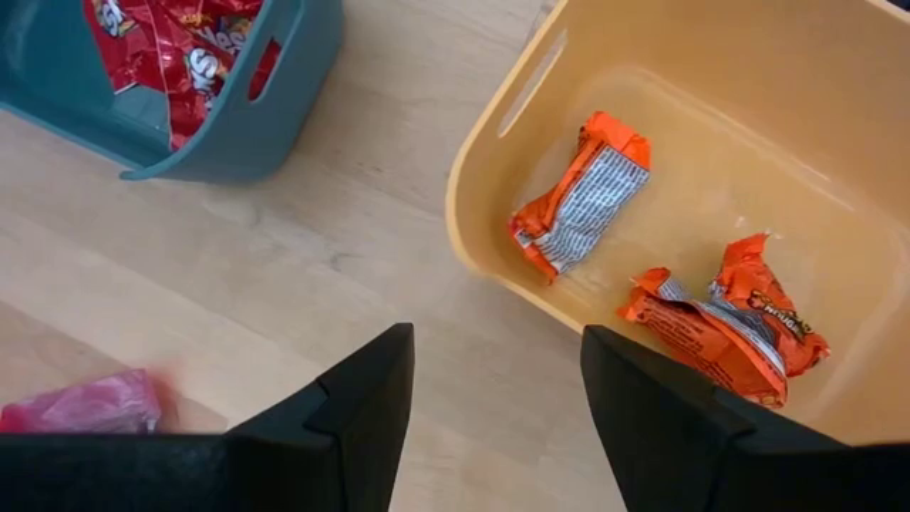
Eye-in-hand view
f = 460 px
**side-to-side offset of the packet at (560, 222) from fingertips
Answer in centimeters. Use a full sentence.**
Seen from the wrist camera, the packet at (560, 222) is offset from the fingertips by 3.5 centimeters to the right.

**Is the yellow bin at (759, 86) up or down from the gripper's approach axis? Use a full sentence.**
For pointing at the yellow bin at (759, 86), the required vertical shift in the tool frame is up.

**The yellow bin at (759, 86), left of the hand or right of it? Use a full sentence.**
Aligning the TCP with the yellow bin at (759, 86) requires a shift to the right.

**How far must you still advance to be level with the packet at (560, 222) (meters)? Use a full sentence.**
Depth-wise, along the approach, the packet at (560, 222) lies in front of the fingers by 0.105 meters.

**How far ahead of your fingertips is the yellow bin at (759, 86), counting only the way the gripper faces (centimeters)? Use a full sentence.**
Along the tool axis, the yellow bin at (759, 86) sits beyond the tool tip by 11.2 centimeters.

